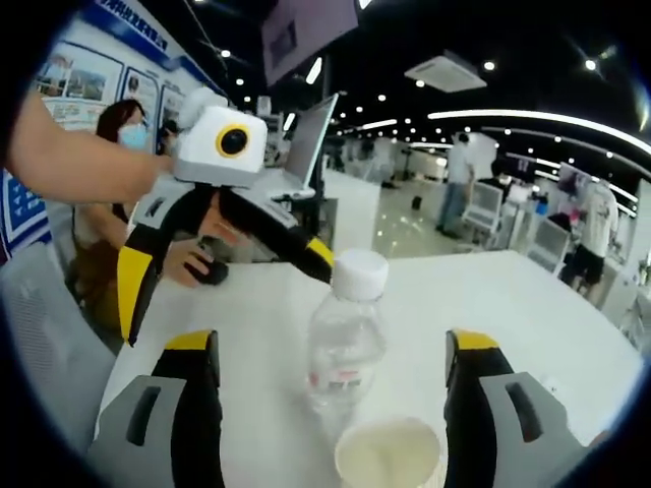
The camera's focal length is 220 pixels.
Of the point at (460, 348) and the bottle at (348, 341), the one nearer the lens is the point at (460, 348).
